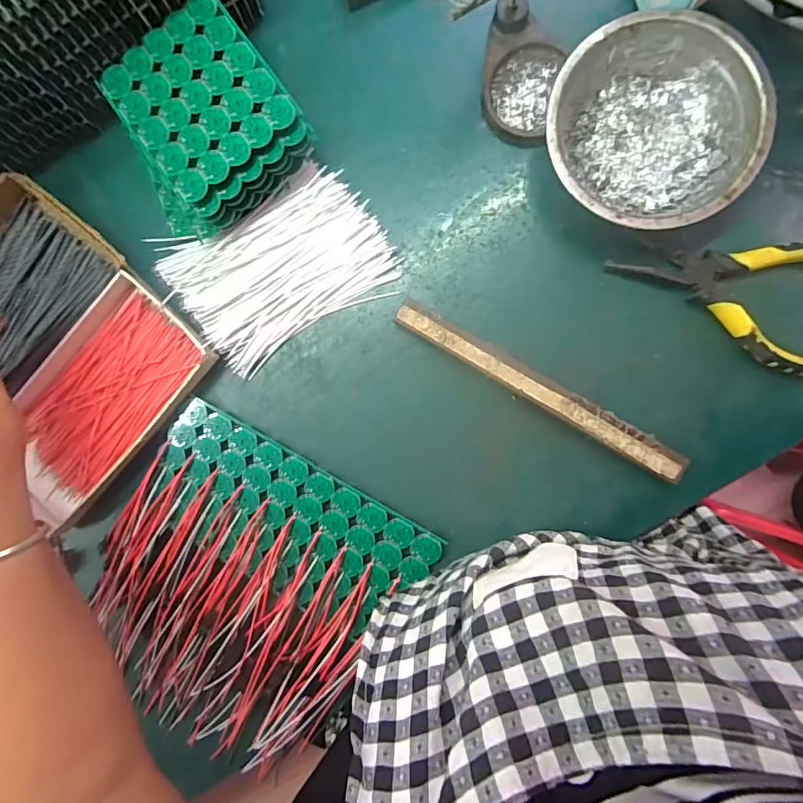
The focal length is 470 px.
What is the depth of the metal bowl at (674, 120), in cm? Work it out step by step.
Opposite edges: (545, 122), (776, 122)
True size: about 14.8 cm
Size in the image = 776 - 545 = 231 px
Distance = focal length * true size / size in the image = 470 * 14.8 / 231 = 30.1 cm
